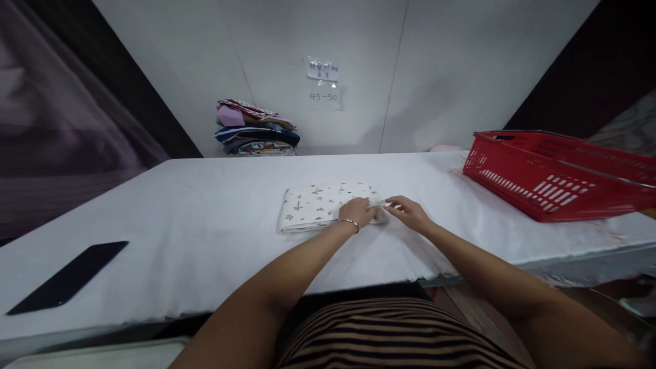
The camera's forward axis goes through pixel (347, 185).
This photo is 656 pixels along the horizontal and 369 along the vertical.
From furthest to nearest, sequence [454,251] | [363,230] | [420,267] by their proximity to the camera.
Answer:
[363,230]
[420,267]
[454,251]

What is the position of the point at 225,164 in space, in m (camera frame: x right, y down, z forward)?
(-0.645, -0.144, 0.839)

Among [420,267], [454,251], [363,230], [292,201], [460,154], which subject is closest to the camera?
[454,251]

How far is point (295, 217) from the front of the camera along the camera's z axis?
1.469ft

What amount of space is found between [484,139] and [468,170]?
7.59 inches

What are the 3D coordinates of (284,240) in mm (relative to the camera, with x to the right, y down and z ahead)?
(-168, 196, 426)

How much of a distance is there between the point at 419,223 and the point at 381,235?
0.131 meters

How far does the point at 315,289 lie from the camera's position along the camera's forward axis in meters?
0.322

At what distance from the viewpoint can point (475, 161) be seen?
688mm

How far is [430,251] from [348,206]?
0.252 metres

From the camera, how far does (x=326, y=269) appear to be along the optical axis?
1.158 feet

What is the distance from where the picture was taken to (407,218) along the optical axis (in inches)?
14.70

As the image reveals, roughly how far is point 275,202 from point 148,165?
1.538 meters

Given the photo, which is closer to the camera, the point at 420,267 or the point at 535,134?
the point at 420,267

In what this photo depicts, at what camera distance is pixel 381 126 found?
1447mm

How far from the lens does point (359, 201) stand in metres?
0.430

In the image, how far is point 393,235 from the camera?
0.444 m

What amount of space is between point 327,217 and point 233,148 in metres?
0.929

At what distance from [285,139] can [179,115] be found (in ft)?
2.308

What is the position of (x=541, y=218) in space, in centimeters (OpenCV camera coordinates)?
(61.8, 14.4, 50.7)

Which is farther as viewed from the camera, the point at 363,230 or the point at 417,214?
the point at 363,230

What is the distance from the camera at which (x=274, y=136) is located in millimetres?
984

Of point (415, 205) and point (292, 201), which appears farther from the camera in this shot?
point (292, 201)
